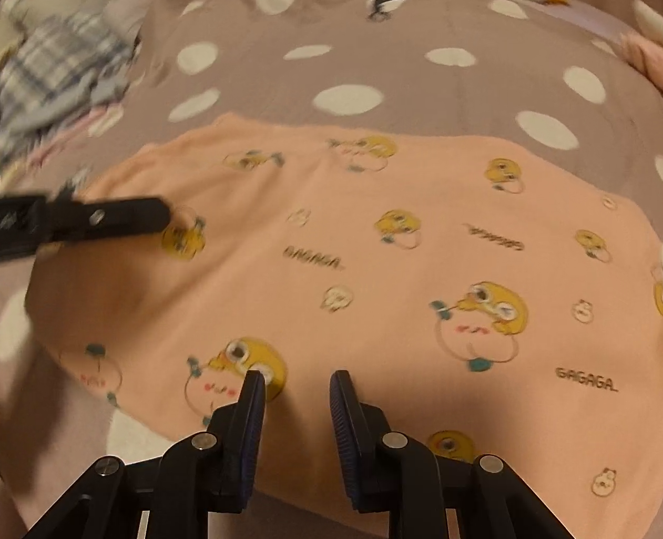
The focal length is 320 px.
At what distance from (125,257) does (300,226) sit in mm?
97

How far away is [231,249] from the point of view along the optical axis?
6.68 inches

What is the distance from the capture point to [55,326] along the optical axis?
0.131m

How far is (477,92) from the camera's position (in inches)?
11.17

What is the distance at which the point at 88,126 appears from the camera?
0.387 metres

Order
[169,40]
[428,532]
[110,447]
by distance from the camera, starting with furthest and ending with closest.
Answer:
[169,40]
[110,447]
[428,532]

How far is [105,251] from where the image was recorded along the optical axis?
141mm

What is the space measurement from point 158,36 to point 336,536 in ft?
2.519

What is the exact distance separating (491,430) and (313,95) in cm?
31.8

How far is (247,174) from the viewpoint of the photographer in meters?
0.193

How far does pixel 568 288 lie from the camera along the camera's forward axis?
0.441ft

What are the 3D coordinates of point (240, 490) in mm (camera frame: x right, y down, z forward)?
(-20, 51, 61)

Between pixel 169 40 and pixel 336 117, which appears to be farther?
pixel 169 40

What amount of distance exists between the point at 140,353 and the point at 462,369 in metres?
0.153

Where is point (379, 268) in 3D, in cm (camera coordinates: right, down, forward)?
(2.3, -0.1, 15.6)

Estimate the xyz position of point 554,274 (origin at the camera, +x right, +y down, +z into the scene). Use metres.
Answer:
(0.116, 0.000, 0.140)

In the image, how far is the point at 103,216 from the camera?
12.0cm

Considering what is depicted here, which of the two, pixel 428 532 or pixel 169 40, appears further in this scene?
pixel 169 40

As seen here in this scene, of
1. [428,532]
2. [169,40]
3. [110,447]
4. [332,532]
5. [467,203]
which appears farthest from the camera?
[169,40]

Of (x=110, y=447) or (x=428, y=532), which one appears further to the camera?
(x=110, y=447)

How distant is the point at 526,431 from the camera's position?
0.341ft

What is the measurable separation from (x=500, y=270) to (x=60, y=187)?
0.465m

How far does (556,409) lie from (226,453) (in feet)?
0.426
